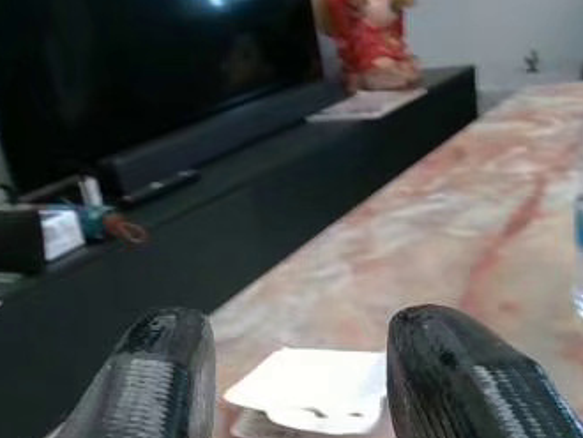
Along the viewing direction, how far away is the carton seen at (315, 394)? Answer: 344 mm
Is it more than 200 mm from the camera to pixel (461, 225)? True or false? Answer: True
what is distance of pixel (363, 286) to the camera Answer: 495 mm
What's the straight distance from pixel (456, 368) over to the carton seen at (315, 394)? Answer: 276 mm
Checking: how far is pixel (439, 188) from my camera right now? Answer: 668 mm
